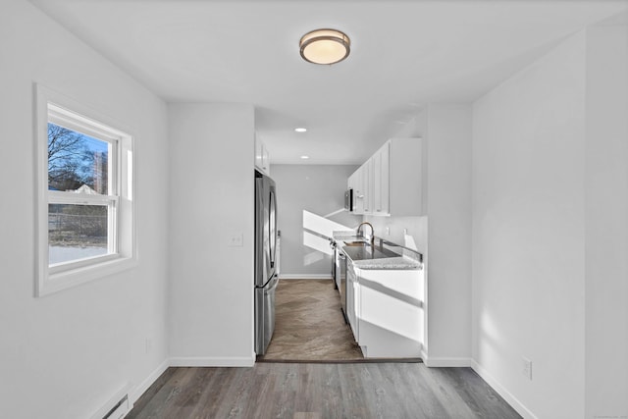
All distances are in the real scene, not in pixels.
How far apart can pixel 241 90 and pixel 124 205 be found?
1.32 m

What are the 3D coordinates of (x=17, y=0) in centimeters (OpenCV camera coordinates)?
(-140, -98, 164)

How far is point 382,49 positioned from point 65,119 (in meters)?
1.98

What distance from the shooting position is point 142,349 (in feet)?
9.24

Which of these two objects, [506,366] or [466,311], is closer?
[506,366]

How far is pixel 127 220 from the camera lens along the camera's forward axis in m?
2.66

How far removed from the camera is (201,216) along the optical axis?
3.30m

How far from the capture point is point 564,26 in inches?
76.8

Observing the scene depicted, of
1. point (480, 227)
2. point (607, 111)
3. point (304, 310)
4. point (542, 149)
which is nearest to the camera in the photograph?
point (607, 111)

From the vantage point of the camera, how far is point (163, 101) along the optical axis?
3.21 m

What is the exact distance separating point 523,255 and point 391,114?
1.92 meters

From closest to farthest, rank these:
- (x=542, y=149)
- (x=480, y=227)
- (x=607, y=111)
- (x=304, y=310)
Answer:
(x=607, y=111)
(x=542, y=149)
(x=480, y=227)
(x=304, y=310)

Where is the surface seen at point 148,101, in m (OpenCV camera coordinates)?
(-1.39, -0.91, 2.94)

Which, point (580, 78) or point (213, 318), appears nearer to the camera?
point (580, 78)

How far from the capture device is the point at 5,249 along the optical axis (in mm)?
1569

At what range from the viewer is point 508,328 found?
2.69 m

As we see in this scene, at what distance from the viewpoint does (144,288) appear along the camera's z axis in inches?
113

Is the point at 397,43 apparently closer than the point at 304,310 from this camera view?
Yes

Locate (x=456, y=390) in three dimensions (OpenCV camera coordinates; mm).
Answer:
(1173, 1484, 2863)

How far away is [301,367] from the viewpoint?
3283mm

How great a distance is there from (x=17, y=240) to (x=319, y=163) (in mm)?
6054

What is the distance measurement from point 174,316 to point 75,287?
1392 mm

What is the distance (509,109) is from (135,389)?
11.8ft
